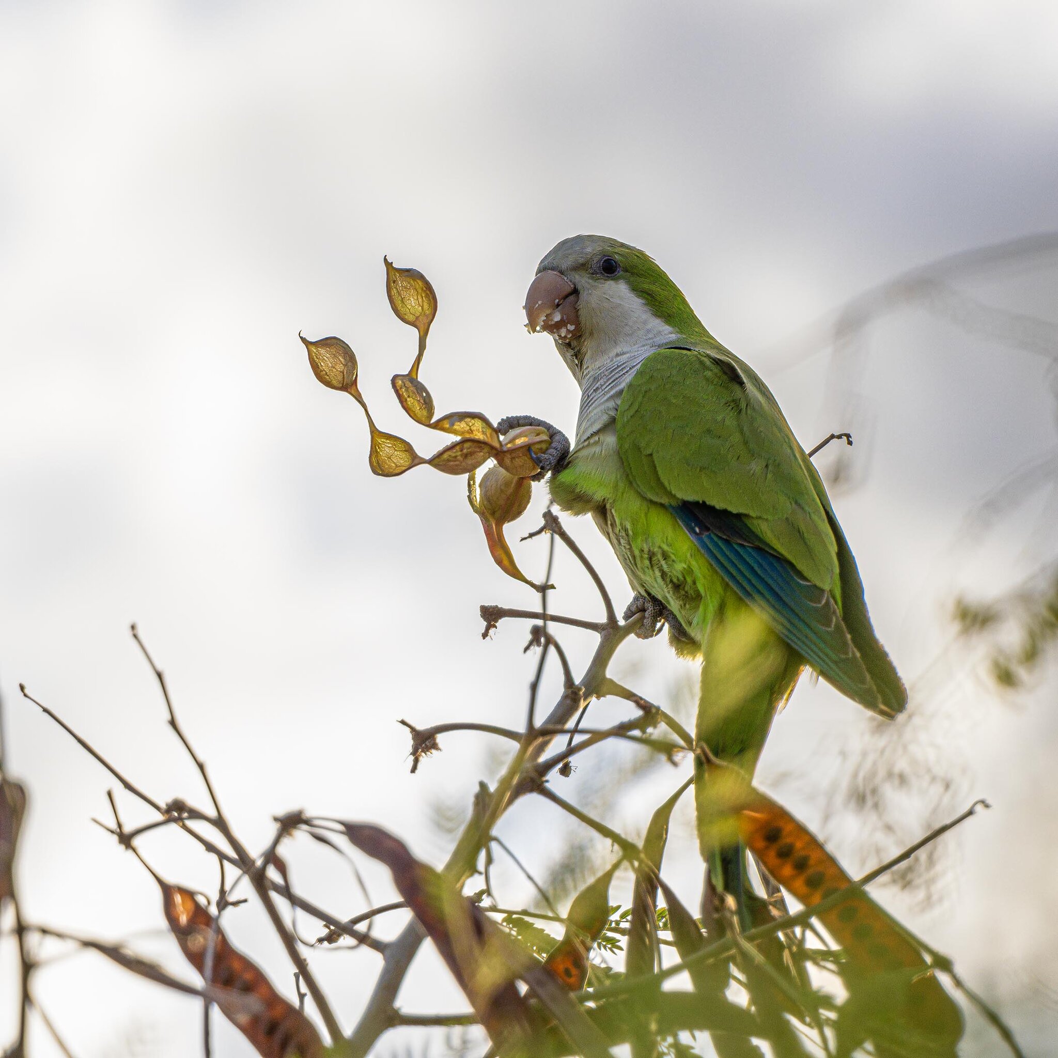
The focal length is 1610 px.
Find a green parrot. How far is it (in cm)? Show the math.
Pixel: (699, 499)
Endpoints: (567, 240), (885, 716)
Span in the image = sqrt((885 - 567)^2 + (716 - 240)^2) = 572 px
True span ≈ 20.8 cm
Depth = focal length * true span / span in the image = 1610 * 20.8 / 572 = 58.5 cm
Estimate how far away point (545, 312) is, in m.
0.691
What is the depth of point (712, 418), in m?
0.596
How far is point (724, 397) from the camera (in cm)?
60.8
